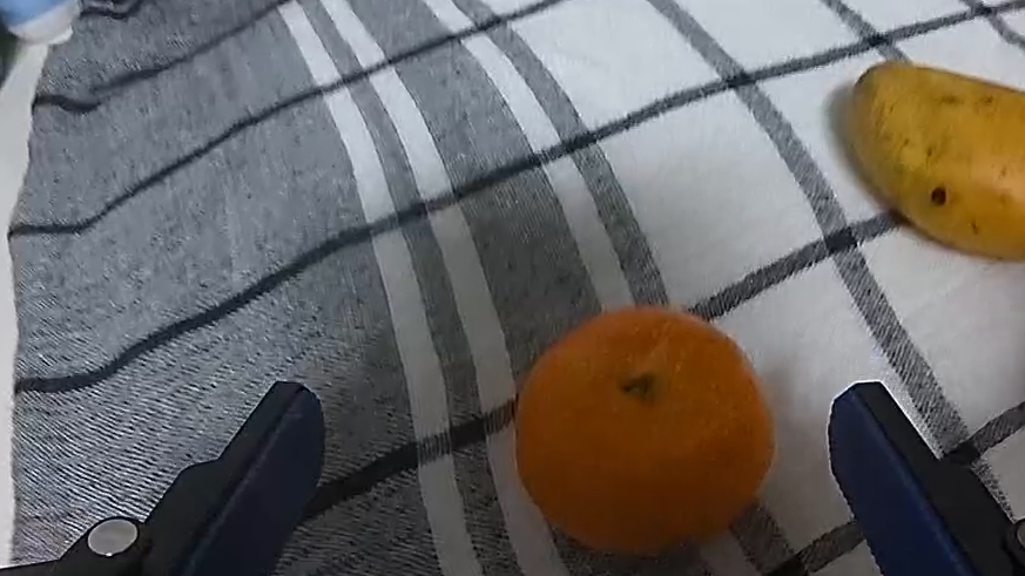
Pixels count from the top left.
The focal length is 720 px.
### If a visual-servo error is the mango's pixel position minus the loose orange @ (645, 428)'s, does the x part of that error point left or right?
1) right 2) left
1

### If I want a cropped picture showing the loose orange @ (645, 428) without the mango, should I cut from the left or right side?
1) right 2) left
1

